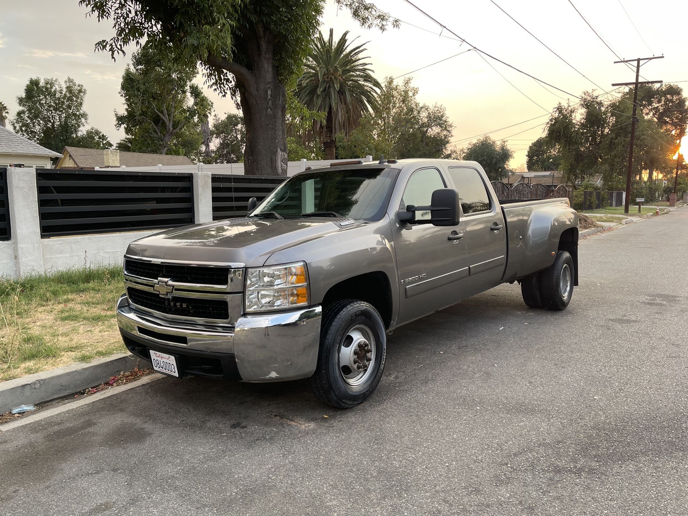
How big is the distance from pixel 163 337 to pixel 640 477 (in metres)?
3.19

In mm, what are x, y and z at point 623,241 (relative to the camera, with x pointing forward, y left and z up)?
(17078, -9016, 537)

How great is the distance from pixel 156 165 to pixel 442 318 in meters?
36.4

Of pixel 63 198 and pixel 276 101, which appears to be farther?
pixel 276 101

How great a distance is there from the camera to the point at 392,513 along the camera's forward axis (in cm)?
274

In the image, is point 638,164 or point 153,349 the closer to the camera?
point 153,349

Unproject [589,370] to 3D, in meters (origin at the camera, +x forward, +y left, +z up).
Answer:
(4.87, -2.26, -1.04)

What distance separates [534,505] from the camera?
2799 millimetres

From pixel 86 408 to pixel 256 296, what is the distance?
1.85 meters

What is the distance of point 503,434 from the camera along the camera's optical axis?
362 cm

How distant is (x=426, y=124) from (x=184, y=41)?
116 feet

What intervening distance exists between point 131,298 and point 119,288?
3.77m

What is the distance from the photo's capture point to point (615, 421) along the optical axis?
3805 millimetres

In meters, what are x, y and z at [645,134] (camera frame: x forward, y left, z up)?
(42.25, -24.05, 9.87)

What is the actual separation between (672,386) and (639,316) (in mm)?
2688

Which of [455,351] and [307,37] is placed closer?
[455,351]

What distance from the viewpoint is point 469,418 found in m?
3.89

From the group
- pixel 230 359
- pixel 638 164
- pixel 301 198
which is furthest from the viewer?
pixel 638 164

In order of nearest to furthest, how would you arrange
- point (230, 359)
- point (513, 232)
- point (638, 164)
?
point (230, 359)
point (513, 232)
point (638, 164)

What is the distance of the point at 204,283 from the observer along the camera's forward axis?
11.9ft

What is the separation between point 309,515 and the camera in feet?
8.97

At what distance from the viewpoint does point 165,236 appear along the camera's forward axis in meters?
4.22

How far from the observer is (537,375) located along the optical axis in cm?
477
